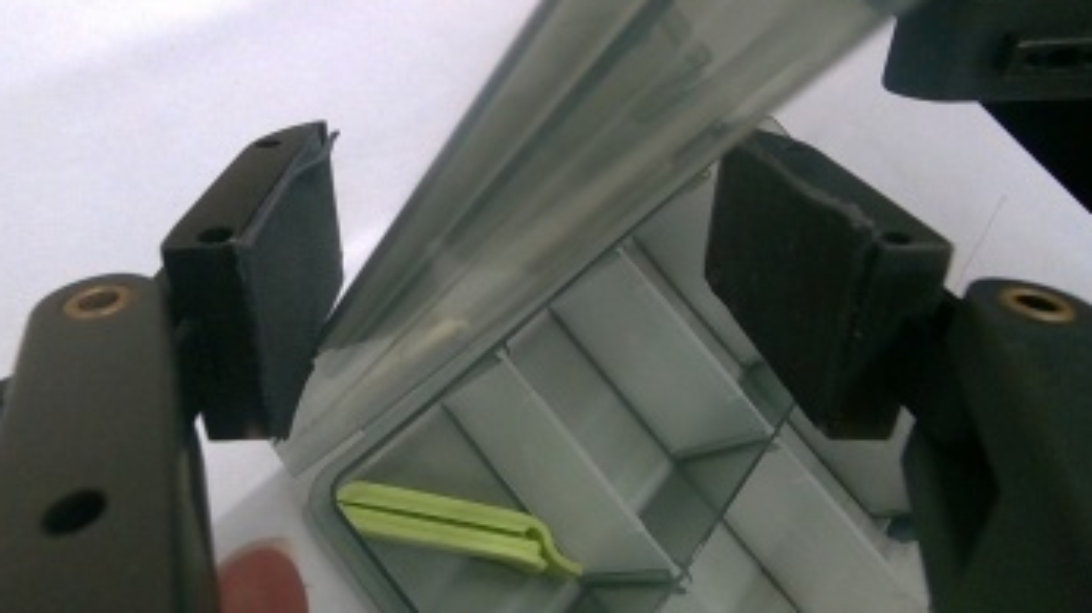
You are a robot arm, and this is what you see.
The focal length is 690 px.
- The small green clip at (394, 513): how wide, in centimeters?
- 1.2 centimeters
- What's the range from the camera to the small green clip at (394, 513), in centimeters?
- 16.0 centimeters
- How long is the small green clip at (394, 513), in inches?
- 2.1 inches
